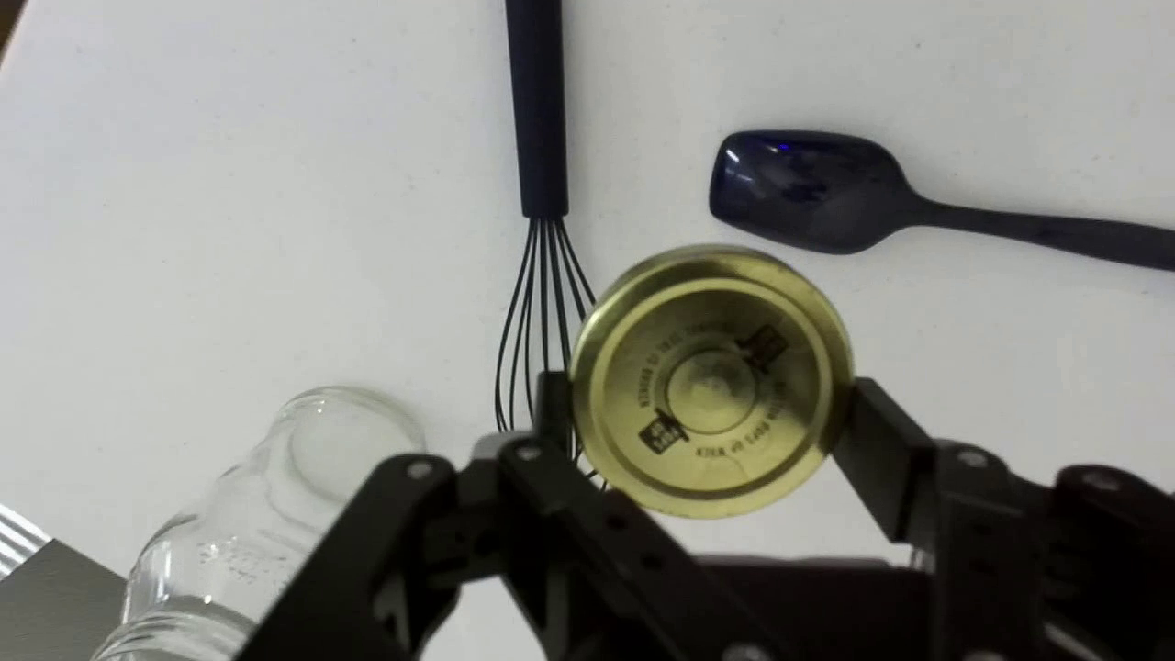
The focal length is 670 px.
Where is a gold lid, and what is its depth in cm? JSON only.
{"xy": [711, 361], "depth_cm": 15.9}
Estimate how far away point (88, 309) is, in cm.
35.5
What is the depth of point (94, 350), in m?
0.363
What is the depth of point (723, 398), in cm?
16.1
